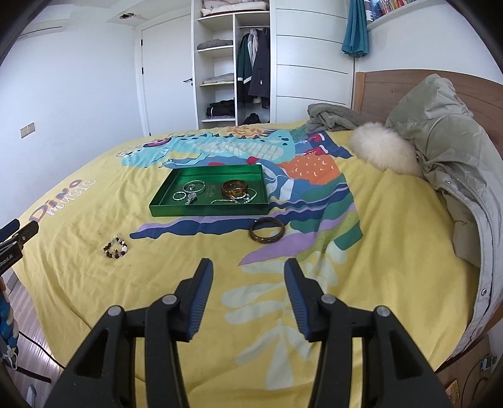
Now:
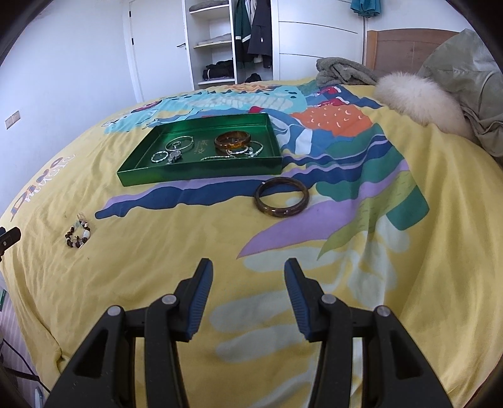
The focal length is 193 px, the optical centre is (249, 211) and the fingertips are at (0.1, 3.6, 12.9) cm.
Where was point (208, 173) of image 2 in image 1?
[217, 212]
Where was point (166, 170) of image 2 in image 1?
[186, 208]
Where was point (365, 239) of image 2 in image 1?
[318, 256]
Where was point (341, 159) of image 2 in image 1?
[311, 203]
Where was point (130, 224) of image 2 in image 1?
[163, 244]
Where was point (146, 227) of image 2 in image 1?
[175, 247]
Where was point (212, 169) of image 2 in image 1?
[220, 209]
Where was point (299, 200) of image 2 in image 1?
[278, 232]
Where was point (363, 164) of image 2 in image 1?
[326, 206]
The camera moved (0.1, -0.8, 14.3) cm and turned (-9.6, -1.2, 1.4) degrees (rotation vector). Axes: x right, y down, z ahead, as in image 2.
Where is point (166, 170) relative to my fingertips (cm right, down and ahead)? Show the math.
Match in image 1: (186, 208)
Lens distortion: too large to triangulate
Depth by eye ≈ 29.7 cm
Right of the camera ≈ -13.8 cm
Down from the camera ≈ -6.7 cm
From the fingertips = (right, down, depth) − fingertips = (-13.8, -6.7, 29.7) − (0.1, 3.6, 12.9) = (-13.9, -10.3, 16.8) cm
Between the fingers? no
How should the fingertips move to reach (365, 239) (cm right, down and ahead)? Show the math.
Match in image 1: (318, 256)
Lens distortion: too large to triangulate
Depth by eye ≈ 18.6 cm
Right of the camera ≈ 13.0 cm
Down from the camera ≈ 3.2 cm
From the fingertips = (right, down, depth) − fingertips = (13.0, 3.2, 18.6) − (0.1, 3.6, 12.9) = (12.9, -0.4, 5.7) cm
Between the fingers? no
